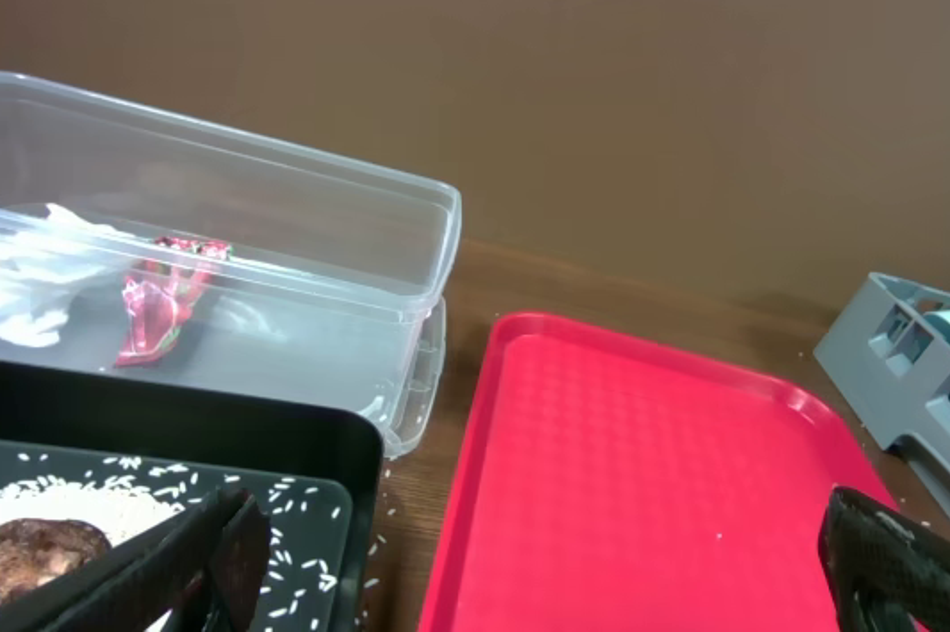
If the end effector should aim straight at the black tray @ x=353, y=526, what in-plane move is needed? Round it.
4 inches left; 6 inches down
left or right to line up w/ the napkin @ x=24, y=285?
left
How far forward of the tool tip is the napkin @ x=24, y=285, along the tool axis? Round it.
about 8 inches
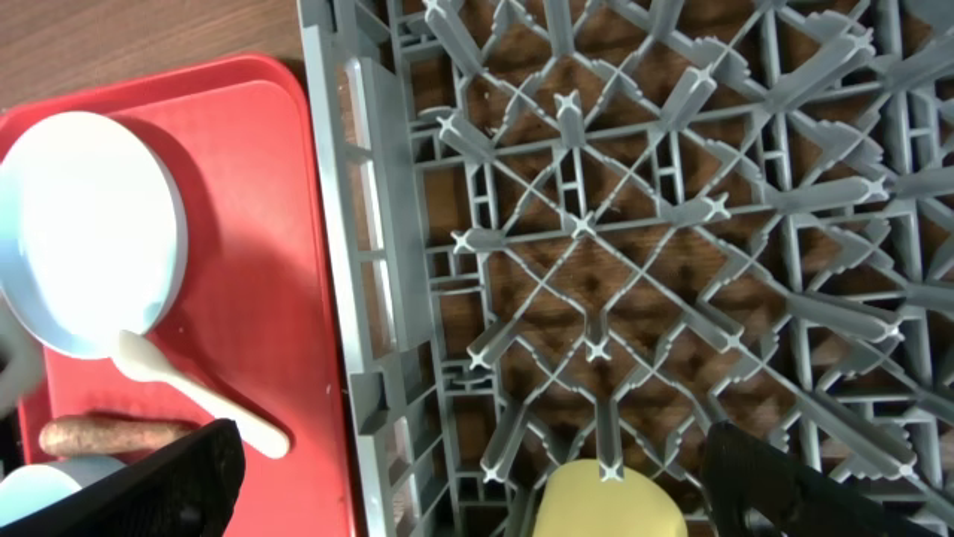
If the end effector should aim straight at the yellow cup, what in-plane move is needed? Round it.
3 inches right; 5 inches down
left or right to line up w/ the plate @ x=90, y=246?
left
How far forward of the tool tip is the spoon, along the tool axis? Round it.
about 8 inches
